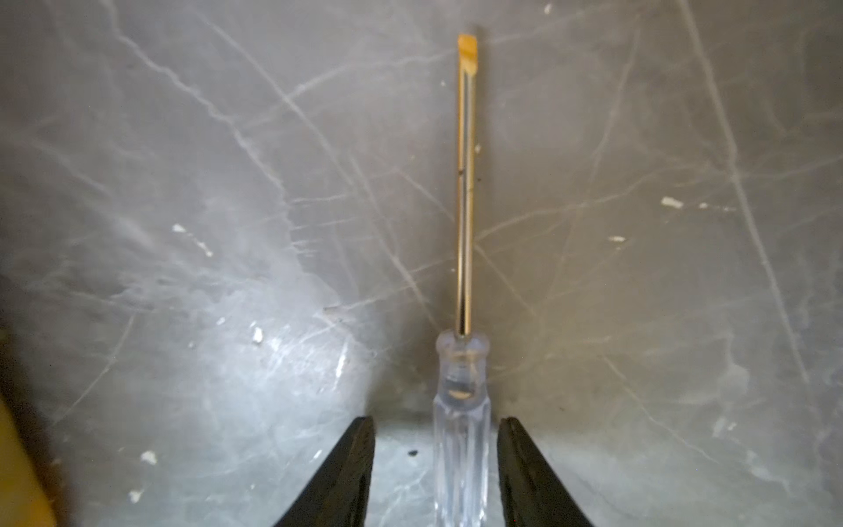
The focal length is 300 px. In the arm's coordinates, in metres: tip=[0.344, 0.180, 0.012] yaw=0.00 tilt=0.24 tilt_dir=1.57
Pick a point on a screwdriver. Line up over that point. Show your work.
Screwdriver: at (464, 283)
Where the gripper would land: (427, 423)
Error right in the picture: about 0.010 m
Error up in the picture: about 0.046 m
Picture right, in the arm's axes = (cos(yaw), sin(yaw)) = (cos(0.00), sin(0.00)) = (1.000, 0.000)
Picture up, in the arm's axes = (-sin(yaw), cos(yaw)) = (0.000, 1.000)
Move = error right * picture right + error up * picture up = 0.010 * (1.000, 0.000) + 0.046 * (0.000, 1.000) = (0.010, 0.046) m
Goal = tip + move = (0.344, 0.180) + (0.010, 0.046) = (0.354, 0.226) m
Length of the move = sqrt(0.010^2 + 0.046^2) = 0.047 m
Lined up to begin with (within 0.02 m)? 0.047 >= 0.02, so no
